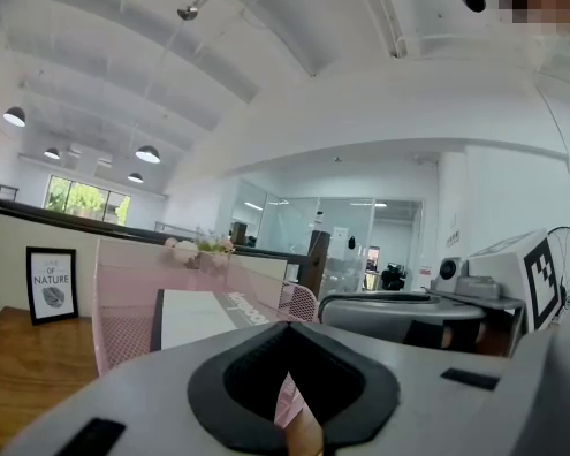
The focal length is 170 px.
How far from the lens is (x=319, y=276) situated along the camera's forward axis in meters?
1.648

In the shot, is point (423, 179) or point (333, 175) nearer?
point (423, 179)

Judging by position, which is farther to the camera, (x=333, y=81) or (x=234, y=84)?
(x=234, y=84)

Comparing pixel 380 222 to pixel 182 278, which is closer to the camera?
pixel 182 278

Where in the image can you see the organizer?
[127,310]

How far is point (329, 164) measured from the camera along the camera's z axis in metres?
3.806

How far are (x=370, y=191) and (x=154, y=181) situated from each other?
5.950 m

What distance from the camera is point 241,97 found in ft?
9.074

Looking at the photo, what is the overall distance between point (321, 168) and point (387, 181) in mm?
1497

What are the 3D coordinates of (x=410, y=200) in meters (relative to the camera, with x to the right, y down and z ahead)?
(2.294, -0.514, 2.766)

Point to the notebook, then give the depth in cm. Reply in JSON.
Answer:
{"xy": [194, 317], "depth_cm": 16.9}

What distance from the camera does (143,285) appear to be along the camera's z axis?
0.284 metres

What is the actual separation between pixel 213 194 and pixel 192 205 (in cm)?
95.2

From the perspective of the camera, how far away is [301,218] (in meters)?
4.108

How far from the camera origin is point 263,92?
8.979 feet

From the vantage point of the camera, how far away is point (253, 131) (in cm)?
263.4

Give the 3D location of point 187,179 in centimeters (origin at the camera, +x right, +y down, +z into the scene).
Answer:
(-251.4, -127.6, 408.2)

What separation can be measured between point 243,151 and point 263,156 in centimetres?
55.2

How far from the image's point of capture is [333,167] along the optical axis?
12.297 feet
